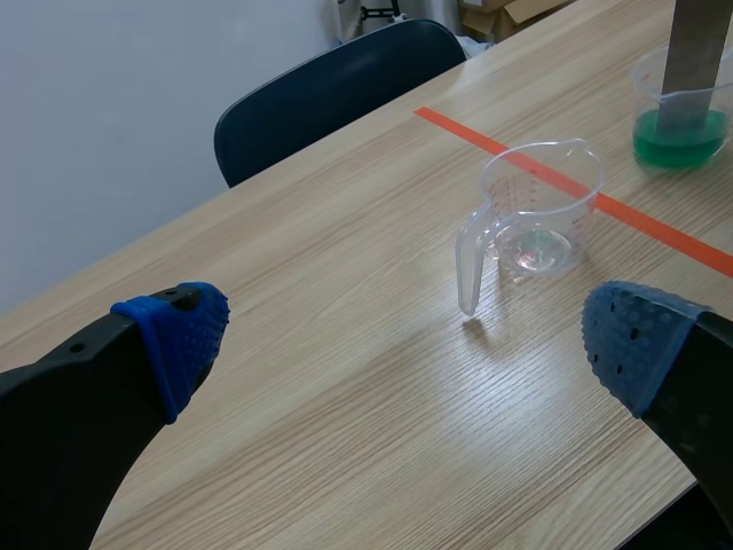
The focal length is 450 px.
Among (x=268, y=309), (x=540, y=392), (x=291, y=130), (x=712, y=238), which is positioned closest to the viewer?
(x=540, y=392)

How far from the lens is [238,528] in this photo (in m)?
0.316

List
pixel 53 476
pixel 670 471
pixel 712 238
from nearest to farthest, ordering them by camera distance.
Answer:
pixel 53 476 → pixel 670 471 → pixel 712 238

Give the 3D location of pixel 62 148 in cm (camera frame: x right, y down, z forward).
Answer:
(-48.0, -21.2, 69.4)

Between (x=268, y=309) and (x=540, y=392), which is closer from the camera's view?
(x=540, y=392)

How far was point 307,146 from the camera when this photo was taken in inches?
27.23

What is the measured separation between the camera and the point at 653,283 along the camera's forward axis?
0.356m

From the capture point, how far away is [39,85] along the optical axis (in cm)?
67.0

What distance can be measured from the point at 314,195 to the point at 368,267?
0.165m

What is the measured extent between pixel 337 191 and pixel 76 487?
1.690 ft

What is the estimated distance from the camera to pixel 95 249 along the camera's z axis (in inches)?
28.83

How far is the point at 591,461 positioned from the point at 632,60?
54.0 centimetres

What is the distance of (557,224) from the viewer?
1.096 ft

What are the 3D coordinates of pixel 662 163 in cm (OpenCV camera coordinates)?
(28.2, -11.6, 42.9)

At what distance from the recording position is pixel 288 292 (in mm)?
466

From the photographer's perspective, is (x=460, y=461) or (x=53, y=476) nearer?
(x=53, y=476)

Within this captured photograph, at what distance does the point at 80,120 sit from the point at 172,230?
307mm

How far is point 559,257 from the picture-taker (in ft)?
1.209

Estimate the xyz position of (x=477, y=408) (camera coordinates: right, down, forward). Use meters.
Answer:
(0.078, 0.091, 0.328)

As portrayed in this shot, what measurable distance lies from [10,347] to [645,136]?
2.411ft

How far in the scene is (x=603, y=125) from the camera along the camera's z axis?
1.670 ft

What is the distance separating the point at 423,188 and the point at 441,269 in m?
0.135

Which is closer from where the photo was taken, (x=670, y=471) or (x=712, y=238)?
(x=670, y=471)
